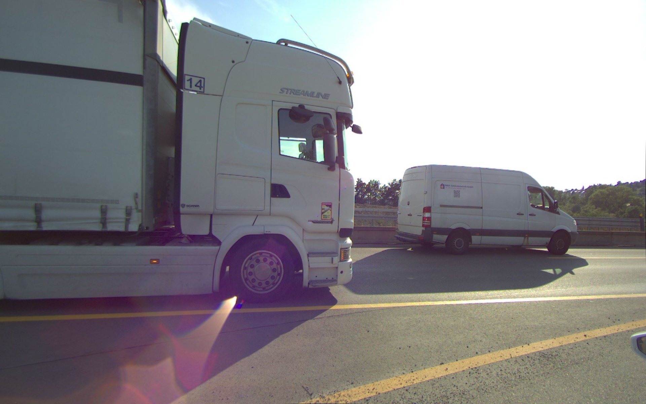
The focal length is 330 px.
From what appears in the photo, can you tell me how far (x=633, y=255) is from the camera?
10.3 m

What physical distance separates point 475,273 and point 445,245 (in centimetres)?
291

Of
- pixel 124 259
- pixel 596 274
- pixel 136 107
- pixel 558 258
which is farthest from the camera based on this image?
pixel 558 258

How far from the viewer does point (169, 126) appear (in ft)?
14.3

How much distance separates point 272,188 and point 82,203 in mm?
2311

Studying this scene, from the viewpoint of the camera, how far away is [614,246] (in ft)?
41.1

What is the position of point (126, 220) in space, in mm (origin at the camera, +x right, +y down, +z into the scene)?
(-2573, 193, 4271)

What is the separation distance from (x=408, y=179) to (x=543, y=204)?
4.60m

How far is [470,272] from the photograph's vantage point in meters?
7.14

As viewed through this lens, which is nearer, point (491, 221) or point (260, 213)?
point (260, 213)

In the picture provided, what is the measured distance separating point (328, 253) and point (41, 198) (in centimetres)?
369

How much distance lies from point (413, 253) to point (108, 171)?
7653 millimetres

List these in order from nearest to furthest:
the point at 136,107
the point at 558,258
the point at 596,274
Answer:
the point at 136,107, the point at 596,274, the point at 558,258

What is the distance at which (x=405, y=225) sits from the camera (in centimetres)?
962

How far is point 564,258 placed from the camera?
9.24 meters

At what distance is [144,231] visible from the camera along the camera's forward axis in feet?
18.5

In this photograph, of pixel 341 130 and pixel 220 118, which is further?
pixel 341 130

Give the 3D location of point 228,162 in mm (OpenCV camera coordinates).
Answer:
(-1316, -546, 4519)

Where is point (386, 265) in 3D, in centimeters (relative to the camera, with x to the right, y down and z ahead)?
(140, 134, 763)

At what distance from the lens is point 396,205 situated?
10.1 m

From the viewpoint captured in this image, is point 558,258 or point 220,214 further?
point 558,258

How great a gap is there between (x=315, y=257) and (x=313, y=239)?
275 mm

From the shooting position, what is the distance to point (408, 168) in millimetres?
9713
